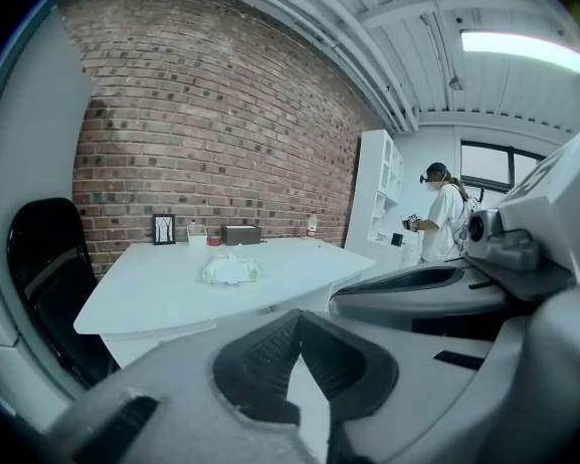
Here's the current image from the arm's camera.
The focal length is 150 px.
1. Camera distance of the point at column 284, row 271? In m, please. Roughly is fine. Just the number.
0.58
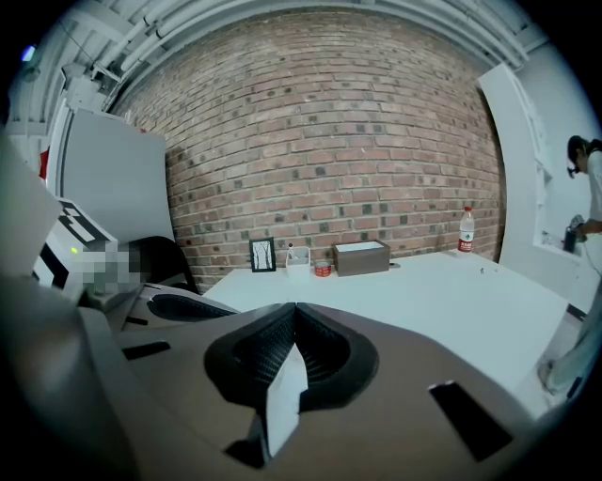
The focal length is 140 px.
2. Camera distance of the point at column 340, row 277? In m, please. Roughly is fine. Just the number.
0.49
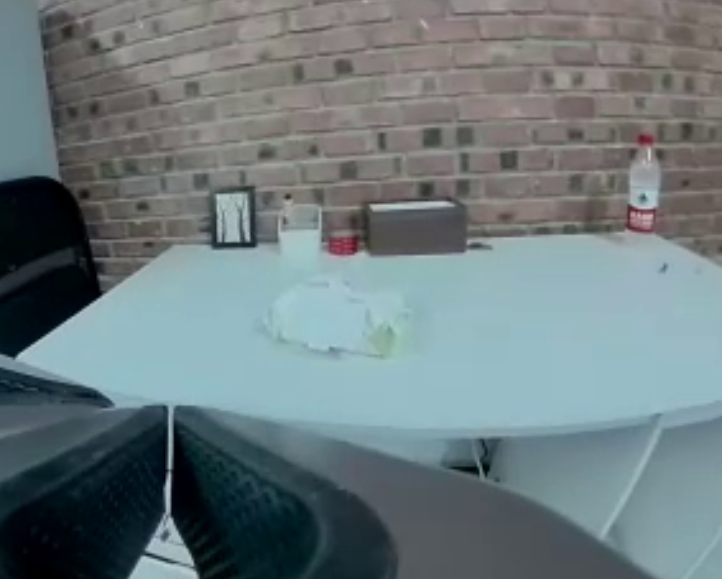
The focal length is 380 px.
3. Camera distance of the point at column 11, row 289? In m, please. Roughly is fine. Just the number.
0.56
